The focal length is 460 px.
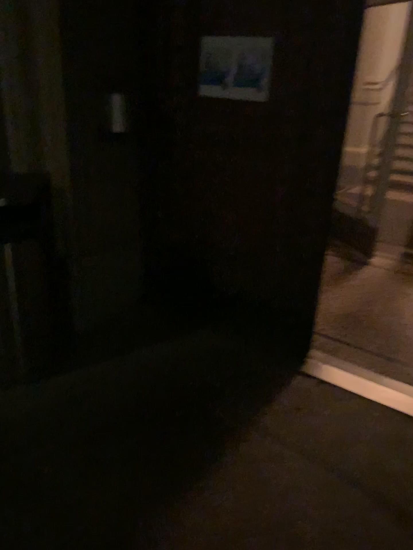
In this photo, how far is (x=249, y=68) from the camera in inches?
91.7

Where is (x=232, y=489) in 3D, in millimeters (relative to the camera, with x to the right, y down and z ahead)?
(108, 891, 1851)

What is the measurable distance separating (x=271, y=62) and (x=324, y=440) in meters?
1.83

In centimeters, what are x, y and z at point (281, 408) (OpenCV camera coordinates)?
(38, 70, 232)

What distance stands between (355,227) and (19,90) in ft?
9.66

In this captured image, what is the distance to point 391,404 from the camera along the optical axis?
7.73ft

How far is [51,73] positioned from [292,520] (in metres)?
2.31

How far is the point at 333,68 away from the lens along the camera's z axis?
2.08 metres

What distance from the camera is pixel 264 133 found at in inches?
94.1

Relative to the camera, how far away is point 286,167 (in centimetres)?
237

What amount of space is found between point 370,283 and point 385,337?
85 centimetres

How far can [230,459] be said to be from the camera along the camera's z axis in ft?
6.54

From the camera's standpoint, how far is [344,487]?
1889mm

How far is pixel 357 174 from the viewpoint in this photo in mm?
3980

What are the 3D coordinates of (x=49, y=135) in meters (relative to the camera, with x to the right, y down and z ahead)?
(-0.83, -0.71, 2.43)

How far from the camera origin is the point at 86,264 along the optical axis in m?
2.85
